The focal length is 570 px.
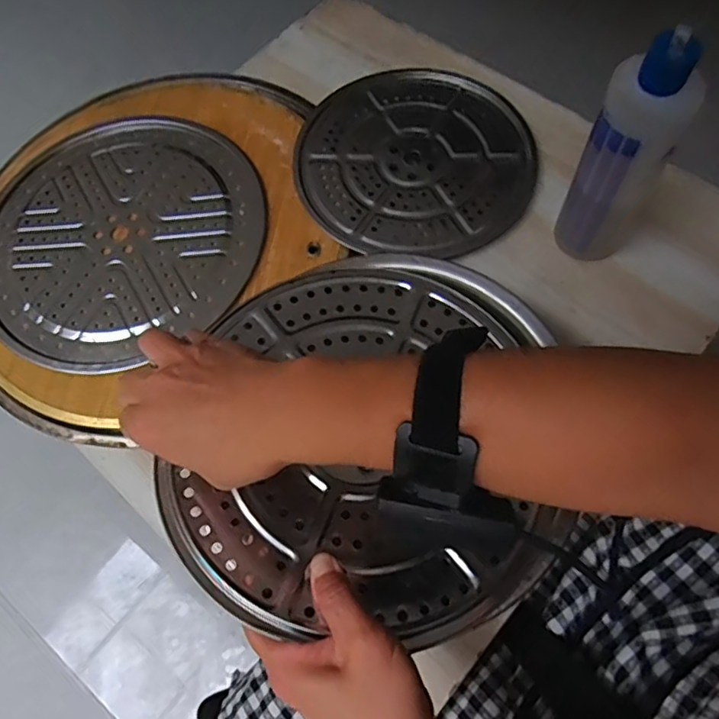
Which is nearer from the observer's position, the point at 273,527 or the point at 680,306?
the point at 273,527

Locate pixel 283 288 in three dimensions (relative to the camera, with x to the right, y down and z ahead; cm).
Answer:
(-5.8, -5.5, 43.9)

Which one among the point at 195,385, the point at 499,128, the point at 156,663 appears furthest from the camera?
the point at 156,663

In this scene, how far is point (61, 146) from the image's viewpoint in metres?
0.646

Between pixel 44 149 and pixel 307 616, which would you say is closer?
pixel 307 616

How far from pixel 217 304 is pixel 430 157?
0.273 m

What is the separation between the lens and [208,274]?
0.572 meters

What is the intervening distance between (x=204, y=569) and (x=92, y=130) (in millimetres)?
543

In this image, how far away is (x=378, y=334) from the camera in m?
0.424

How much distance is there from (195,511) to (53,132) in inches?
20.80

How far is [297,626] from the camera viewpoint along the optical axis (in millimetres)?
323

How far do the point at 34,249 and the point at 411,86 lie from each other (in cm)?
44.7

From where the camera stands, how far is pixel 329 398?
265 millimetres

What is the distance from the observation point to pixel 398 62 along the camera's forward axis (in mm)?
679

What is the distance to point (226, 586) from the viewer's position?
1.085 ft

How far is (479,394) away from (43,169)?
0.607 metres

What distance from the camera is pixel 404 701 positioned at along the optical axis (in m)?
0.289

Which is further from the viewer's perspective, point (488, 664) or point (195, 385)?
point (488, 664)

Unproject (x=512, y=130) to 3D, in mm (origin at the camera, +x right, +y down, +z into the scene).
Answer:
(165, -246, 615)

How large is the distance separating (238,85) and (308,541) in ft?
1.789

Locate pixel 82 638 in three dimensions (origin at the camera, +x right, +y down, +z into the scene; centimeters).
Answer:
(-49.1, 49.5, 101.2)

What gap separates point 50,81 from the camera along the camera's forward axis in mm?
1783

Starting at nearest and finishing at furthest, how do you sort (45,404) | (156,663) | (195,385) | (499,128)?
(195,385)
(45,404)
(499,128)
(156,663)
